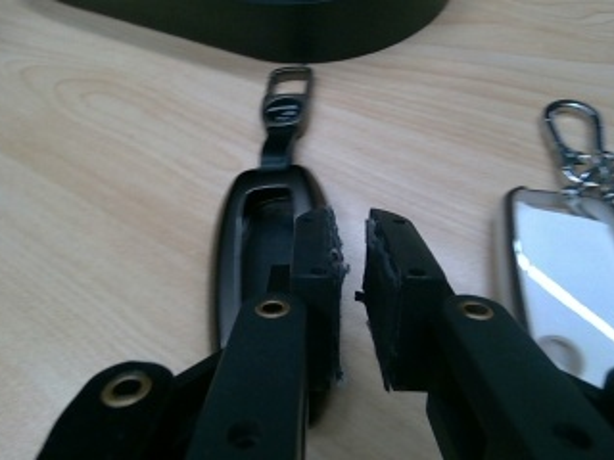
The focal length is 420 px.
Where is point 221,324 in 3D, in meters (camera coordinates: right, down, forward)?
(-0.024, 0.026, 0.116)

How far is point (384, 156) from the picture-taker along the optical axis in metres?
0.17

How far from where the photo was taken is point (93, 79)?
0.22 m

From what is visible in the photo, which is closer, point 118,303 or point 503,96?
point 118,303

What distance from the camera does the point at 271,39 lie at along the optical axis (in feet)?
0.64

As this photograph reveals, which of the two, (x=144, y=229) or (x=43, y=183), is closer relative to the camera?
(x=144, y=229)

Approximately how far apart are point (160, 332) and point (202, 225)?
1.67 inches

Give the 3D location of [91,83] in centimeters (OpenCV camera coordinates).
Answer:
(-11.1, -7.6, 21.6)

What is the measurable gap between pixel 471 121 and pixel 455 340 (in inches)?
5.10

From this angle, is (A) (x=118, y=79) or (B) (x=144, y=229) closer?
(B) (x=144, y=229)

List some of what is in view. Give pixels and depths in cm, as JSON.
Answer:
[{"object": "black key fob", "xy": [246, 238], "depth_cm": 13.9}, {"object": "silver key fob", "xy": [570, 288], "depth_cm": 11.8}]

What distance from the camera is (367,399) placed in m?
0.12

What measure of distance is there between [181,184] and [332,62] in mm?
94

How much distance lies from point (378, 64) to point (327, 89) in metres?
0.03

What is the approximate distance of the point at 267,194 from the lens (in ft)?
0.48

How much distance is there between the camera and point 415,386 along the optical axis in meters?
0.08

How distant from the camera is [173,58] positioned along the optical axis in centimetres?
21.8

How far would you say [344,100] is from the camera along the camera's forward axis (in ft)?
0.61
